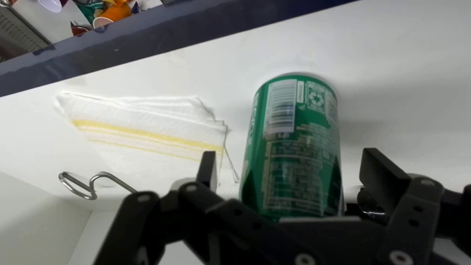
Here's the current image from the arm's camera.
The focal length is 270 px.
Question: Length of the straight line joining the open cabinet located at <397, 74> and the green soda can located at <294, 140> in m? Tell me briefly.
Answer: Estimated: 0.073 m.

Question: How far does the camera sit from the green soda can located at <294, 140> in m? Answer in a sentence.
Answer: It's 0.143 m away.

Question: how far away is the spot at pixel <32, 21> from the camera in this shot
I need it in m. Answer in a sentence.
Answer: The camera is 1.016 m from the spot at pixel <32, 21>.

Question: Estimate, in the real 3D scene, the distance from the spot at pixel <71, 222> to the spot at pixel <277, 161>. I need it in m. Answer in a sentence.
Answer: It comes to 0.550 m.

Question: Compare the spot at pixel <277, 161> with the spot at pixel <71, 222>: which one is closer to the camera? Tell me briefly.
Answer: The spot at pixel <277, 161>, I think.

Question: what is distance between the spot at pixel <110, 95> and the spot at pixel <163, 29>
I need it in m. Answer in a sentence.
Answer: I get 0.070 m.

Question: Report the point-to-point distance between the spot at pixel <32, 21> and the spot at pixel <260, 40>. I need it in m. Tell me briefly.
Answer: 1.224 m or so.

